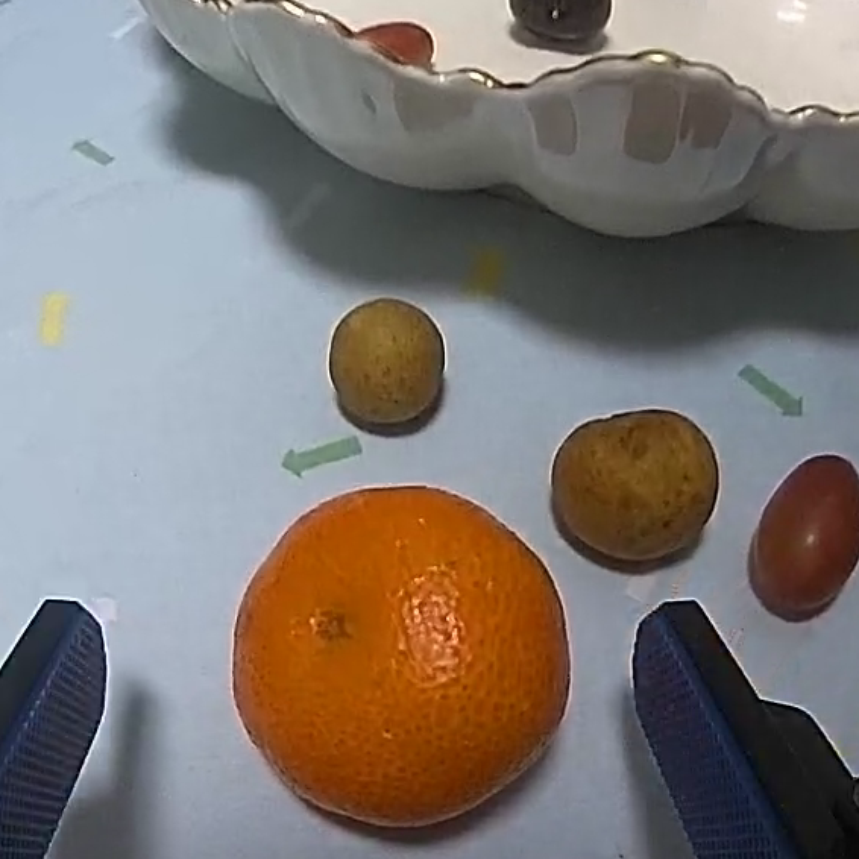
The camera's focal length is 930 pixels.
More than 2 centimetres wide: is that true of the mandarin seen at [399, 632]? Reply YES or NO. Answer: YES
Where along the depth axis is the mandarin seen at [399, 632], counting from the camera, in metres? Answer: 0.111 metres
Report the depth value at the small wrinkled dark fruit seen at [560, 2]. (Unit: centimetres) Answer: 24.1 centimetres
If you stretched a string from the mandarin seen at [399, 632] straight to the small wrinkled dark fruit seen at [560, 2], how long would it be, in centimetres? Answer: 19.5 centimetres
